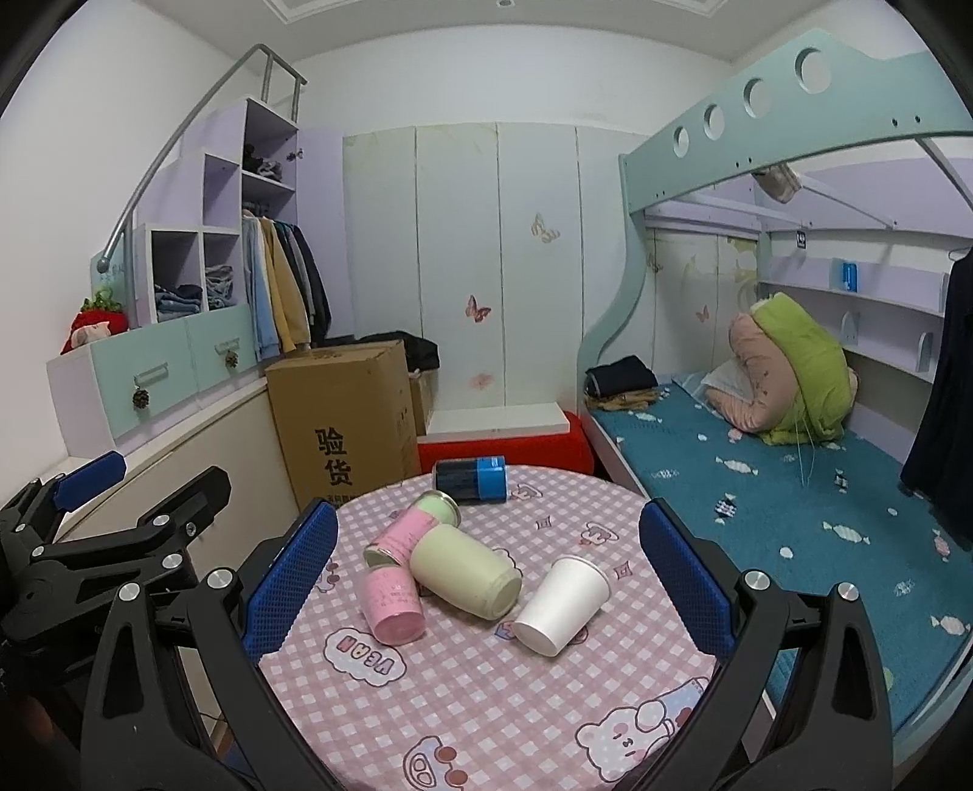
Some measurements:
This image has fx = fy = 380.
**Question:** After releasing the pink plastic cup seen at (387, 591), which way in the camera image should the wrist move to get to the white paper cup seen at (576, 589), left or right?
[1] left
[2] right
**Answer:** [2] right

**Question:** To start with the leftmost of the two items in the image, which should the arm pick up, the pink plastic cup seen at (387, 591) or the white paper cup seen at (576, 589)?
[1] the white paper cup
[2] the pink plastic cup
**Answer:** [2] the pink plastic cup

